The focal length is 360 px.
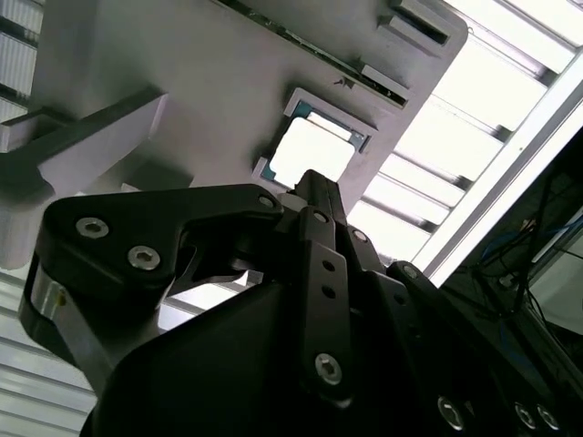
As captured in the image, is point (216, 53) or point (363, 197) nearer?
point (216, 53)

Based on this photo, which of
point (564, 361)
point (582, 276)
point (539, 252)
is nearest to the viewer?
point (564, 361)

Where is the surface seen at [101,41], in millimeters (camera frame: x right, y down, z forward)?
(-109, -101, 206)

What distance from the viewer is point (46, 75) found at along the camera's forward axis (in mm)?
216

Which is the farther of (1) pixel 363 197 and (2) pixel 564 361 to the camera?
(2) pixel 564 361

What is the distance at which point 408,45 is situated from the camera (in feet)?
0.67

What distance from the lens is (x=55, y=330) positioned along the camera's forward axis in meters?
0.08

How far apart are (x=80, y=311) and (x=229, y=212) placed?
0.05m

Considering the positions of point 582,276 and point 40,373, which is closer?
point 40,373

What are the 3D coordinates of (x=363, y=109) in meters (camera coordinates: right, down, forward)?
(0.045, -0.065, 0.222)

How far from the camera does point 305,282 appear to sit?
0.09 meters

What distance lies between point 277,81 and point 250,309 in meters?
0.17

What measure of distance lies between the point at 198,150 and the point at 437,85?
0.16 meters

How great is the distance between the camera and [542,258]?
3.679 ft

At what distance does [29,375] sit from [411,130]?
42.1cm

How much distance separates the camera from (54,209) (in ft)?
0.25

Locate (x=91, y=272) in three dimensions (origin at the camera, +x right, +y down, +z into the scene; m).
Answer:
(-0.039, 0.011, 0.070)

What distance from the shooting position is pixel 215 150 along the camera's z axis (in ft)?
0.78

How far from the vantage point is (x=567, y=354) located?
0.93 m

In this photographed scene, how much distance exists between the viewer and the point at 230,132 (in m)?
0.23

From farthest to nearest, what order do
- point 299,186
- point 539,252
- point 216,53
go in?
point 539,252 → point 216,53 → point 299,186

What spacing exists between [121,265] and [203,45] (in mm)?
173

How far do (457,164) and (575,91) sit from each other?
7.9 cm
